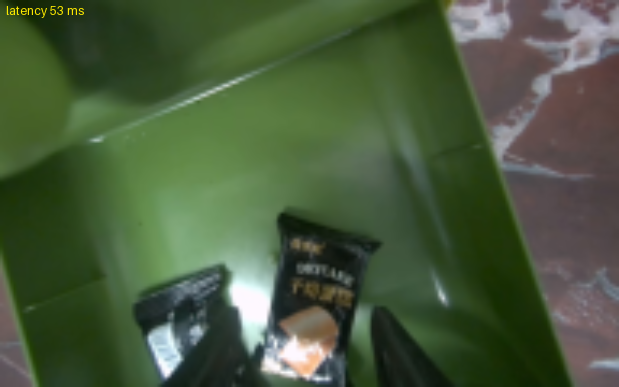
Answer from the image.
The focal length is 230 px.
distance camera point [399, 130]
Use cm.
Roughly 12.2 cm.
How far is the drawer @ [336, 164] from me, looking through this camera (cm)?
Roughly 12.8 cm.
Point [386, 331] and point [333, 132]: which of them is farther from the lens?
Point [333, 132].
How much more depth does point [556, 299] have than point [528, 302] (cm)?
Roughly 3.9 cm.
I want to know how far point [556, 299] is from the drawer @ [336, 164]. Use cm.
Roughly 13.6 cm.
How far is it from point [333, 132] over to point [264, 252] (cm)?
Roughly 7.5 cm.
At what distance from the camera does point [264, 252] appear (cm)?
Roughly 13.1 cm.
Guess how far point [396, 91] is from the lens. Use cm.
Roughly 11.8 cm.
